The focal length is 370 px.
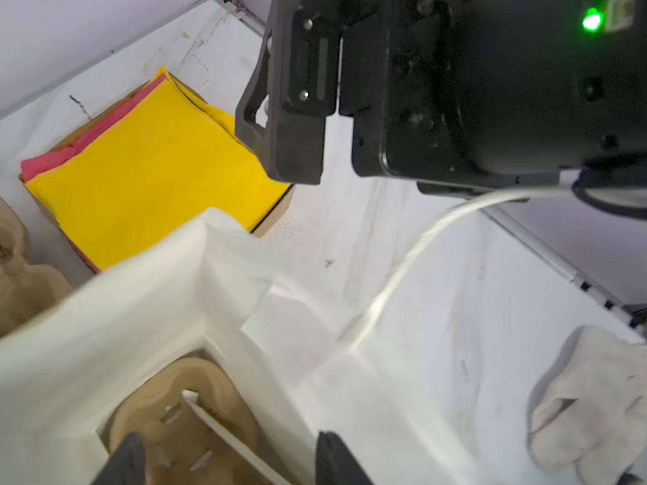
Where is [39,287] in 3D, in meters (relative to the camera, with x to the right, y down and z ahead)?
(-0.258, 0.039, 0.294)

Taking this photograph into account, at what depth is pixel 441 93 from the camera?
0.431 feet

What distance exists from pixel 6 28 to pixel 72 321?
17.89 inches

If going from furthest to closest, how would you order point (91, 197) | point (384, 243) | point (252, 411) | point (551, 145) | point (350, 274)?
point (384, 243)
point (350, 274)
point (91, 197)
point (252, 411)
point (551, 145)

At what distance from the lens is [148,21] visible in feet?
1.731

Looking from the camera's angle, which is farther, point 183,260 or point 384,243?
point 384,243

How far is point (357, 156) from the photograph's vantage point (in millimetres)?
127

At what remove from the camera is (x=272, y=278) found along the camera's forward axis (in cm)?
14.1

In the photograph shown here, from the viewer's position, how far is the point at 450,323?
44.9 centimetres

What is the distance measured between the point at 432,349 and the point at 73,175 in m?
0.411

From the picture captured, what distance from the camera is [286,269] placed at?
0.457 ft

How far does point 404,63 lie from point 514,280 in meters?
0.428

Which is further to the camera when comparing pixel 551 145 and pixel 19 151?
pixel 19 151

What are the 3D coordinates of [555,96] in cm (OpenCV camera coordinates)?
(5.6, -3.4, 11.1)

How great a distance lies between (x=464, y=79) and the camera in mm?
127

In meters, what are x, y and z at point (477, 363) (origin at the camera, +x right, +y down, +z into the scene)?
(0.151, 0.117, 0.438)

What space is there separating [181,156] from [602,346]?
48.0 centimetres

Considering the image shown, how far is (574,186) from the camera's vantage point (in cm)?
12.6

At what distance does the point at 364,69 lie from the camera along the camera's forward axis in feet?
0.408

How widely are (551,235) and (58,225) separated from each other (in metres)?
0.598

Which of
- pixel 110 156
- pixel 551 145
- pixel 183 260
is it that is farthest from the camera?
pixel 110 156

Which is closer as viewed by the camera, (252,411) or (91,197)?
(252,411)

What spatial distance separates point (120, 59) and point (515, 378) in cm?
60.0
